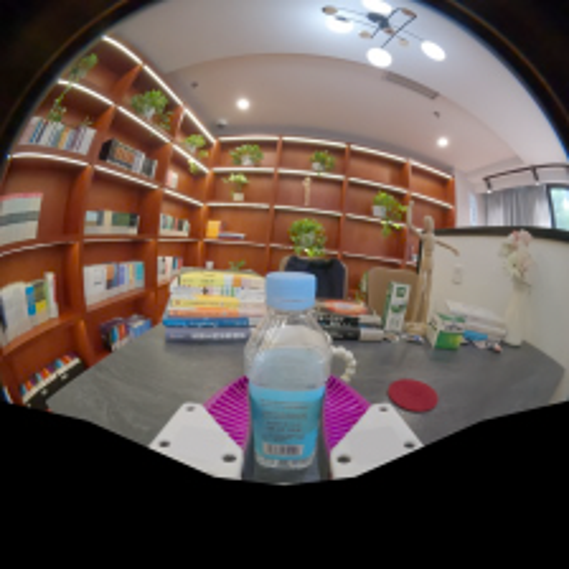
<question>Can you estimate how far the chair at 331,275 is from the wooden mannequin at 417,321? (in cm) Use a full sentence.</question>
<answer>Between the wooden mannequin at 417,321 and the chair at 331,275, the distance is 60.4 centimetres.</answer>
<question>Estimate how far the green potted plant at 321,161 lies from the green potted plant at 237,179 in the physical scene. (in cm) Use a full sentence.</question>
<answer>As the crow flies, the green potted plant at 237,179 to the green potted plant at 321,161 is 99.5 centimetres.</answer>
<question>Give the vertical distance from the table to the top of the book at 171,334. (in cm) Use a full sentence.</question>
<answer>Measured up from the table, the highest point of the book at 171,334 is at 2.1 centimetres.</answer>
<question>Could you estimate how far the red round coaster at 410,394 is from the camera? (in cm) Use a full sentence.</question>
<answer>Judging by eye, the red round coaster at 410,394 is 26.3 centimetres from the camera.</answer>
